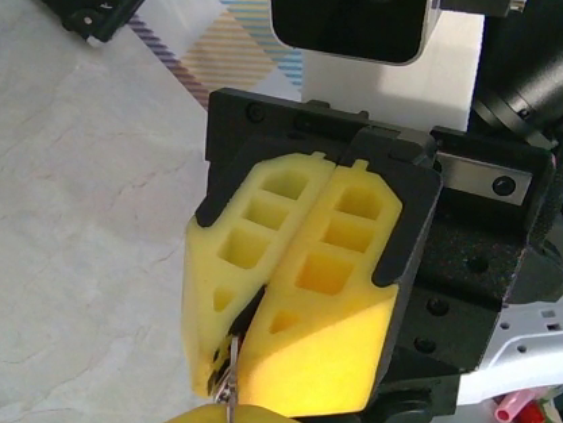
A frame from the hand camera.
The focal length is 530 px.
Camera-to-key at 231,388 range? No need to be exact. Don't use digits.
ten centimetres

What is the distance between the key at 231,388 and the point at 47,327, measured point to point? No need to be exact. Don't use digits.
twenty-six centimetres

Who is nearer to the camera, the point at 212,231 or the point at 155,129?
the point at 212,231

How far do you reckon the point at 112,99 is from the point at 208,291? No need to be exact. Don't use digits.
forty-three centimetres

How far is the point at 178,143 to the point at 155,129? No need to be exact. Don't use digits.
three centimetres

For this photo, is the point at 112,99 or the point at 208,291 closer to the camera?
the point at 208,291

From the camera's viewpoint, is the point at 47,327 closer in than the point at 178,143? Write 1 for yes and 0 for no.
1

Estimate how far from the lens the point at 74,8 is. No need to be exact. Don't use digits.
forty-eight centimetres

